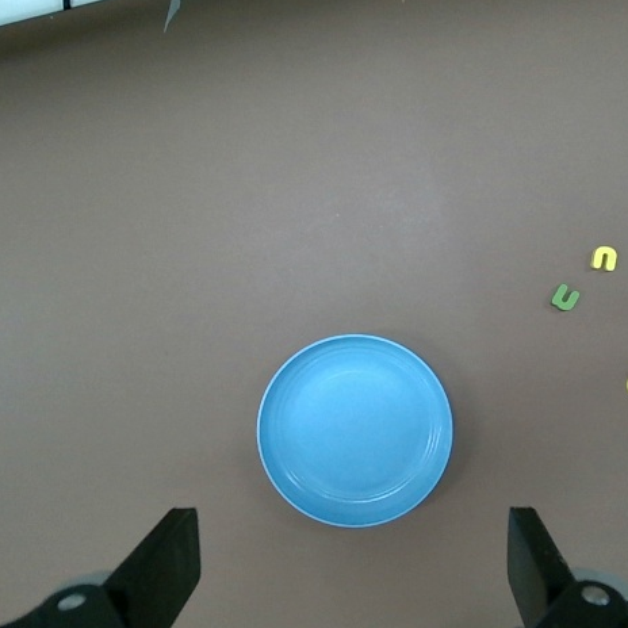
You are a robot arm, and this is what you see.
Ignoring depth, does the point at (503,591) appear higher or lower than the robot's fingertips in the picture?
lower
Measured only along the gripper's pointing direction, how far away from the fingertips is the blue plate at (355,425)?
38.0 cm
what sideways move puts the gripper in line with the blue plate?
2.5 cm to the left
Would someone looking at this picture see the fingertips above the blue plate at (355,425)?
no
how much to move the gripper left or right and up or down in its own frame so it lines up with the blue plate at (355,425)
2.5 cm to the left, then 8.2 cm down
